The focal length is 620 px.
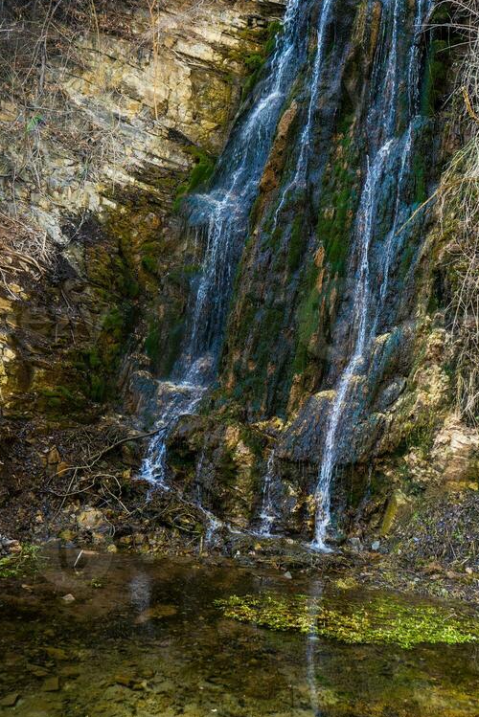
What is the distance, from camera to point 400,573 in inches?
212

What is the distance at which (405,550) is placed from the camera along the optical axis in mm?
5589

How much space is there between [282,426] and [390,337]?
1.63 meters

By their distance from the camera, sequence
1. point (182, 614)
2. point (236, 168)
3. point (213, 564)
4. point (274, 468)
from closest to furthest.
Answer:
point (182, 614) < point (213, 564) < point (274, 468) < point (236, 168)

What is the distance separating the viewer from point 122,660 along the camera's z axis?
372 cm

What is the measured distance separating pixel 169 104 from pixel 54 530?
287 inches

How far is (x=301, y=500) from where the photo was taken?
21.4 ft

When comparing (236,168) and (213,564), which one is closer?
(213,564)

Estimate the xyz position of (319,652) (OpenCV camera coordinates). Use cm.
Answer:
(50, 184, 398)

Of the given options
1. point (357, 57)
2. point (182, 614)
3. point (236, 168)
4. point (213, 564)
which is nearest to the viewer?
point (182, 614)

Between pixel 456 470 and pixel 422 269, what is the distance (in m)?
2.17

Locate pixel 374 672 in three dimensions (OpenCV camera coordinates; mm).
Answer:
(794, 1848, 3739)

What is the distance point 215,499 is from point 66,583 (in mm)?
2195

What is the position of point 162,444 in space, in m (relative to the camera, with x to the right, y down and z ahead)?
(-0.93, 1.03, 7.59)

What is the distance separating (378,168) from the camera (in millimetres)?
7626

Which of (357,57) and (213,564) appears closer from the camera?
(213,564)

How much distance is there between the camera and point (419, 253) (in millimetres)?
6694

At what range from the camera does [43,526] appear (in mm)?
6126

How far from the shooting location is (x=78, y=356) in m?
8.36

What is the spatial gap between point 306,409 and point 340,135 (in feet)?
12.3

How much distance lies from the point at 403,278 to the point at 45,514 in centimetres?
448

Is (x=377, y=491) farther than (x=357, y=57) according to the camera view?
No

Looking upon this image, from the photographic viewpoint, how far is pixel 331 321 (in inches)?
289
